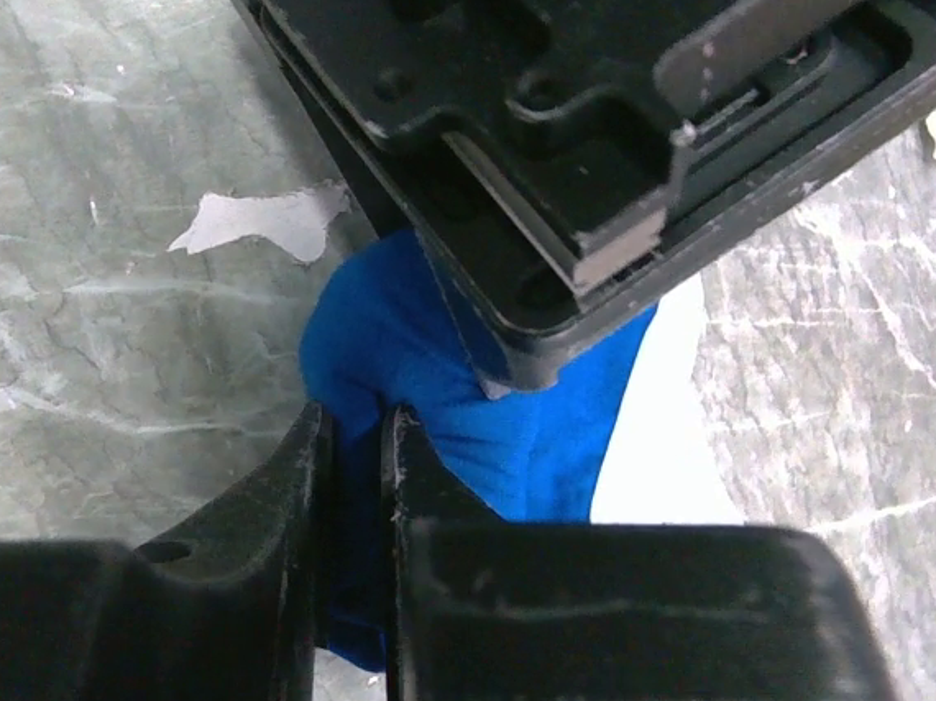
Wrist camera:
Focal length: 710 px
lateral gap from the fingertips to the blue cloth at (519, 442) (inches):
right: 1.3
